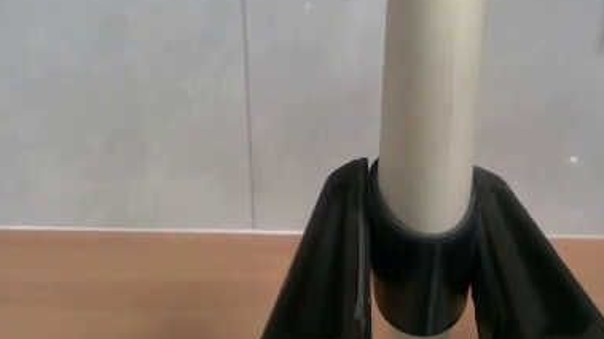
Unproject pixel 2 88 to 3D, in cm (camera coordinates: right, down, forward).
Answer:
(-34.2, -9.2, 65.2)

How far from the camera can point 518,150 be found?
66.9cm

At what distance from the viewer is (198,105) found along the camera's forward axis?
65.2 cm

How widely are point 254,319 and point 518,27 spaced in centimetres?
45.0

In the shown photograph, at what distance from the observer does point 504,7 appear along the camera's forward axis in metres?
0.566

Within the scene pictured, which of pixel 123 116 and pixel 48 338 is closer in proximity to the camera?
pixel 48 338

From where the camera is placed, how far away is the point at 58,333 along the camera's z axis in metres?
0.545

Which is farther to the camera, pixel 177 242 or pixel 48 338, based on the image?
pixel 177 242

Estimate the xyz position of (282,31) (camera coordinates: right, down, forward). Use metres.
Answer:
(-0.019, -0.154, 0.597)

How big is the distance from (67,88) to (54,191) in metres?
0.162

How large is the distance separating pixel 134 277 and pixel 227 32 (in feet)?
0.984

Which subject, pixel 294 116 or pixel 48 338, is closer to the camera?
pixel 48 338

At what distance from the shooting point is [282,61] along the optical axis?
0.616m

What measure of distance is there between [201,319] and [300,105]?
0.901 ft

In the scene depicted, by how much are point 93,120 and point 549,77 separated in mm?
562

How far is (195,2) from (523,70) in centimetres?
38.7

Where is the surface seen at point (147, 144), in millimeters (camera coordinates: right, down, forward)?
(-191, -30, 686)

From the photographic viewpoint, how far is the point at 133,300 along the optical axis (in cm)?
58.9

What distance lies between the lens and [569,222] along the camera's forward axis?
73.6 cm

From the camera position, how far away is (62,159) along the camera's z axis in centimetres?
70.5

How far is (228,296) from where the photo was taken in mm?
598
